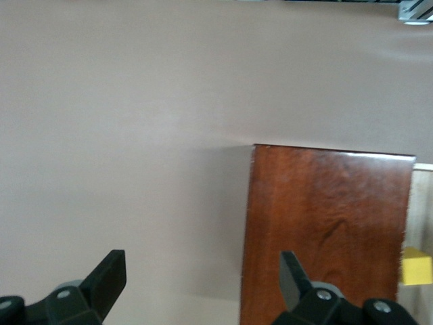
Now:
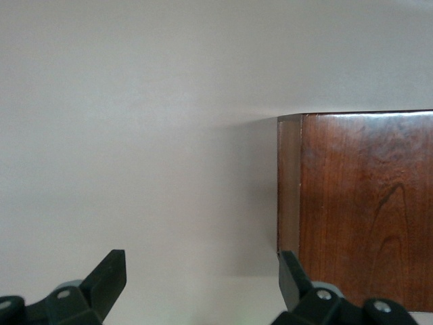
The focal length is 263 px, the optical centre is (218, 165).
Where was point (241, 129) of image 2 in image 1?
[217, 153]
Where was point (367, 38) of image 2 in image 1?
[341, 81]
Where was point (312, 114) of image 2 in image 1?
[263, 145]
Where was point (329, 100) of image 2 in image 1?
[302, 134]
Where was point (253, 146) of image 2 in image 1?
[226, 170]
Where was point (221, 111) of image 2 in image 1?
[200, 135]
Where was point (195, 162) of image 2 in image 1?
[172, 179]
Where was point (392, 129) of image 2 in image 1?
[338, 167]
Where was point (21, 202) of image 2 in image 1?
[12, 199]
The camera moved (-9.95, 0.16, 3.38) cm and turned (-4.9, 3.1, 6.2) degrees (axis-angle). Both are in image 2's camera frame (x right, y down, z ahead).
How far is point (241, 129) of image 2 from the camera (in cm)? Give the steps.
Same point in image 1: (217, 153)
Lens distortion: small
Without the rotation = (217, 153) rotated by (4.9, -3.1, -6.2) degrees = (200, 131)
Disparity in x = 200 - 241 = -41 px
Pixels from centre = 200 - 218 = -18 px
Depth = (focal length * move right - pixels from centre * move ahead) / disparity = (263 * (-9.95) - (-18) * 3.38) / (-41) = (-2616.85 - (-60.84)) / (-41) = -2556.01 / (-41) = 62.3 cm
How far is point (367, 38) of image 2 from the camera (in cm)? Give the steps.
Same point in image 1: (341, 81)
Lens distortion: small
Without the rotation = (341, 81) rotated by (4.9, -3.1, -6.2) degrees = (317, 45)
Disparity in x = 317 - 367 = -50 px
Pixels from centre = 317 - 218 = 99 px
Depth = (focal length * move right - pixels from centre * move ahead) / disparity = (263 * (-9.95) - 99 * 3.38) / (-50) = (-2616.85 - 334.62) / (-50) = -2951.47 / (-50) = 59.0 cm
